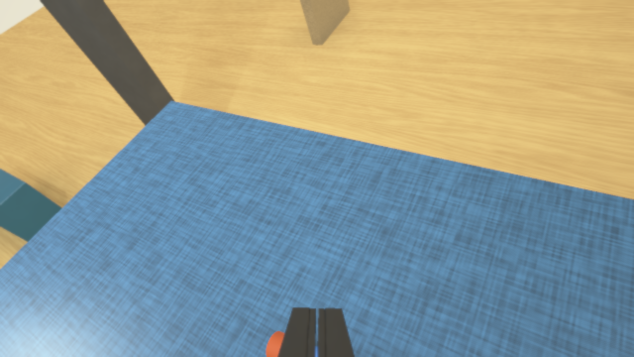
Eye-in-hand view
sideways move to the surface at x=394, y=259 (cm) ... right: 5.1
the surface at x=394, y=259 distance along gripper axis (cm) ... 11.9
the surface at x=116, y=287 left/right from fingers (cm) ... left: 16.0
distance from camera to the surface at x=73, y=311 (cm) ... 27.7
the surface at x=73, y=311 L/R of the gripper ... left
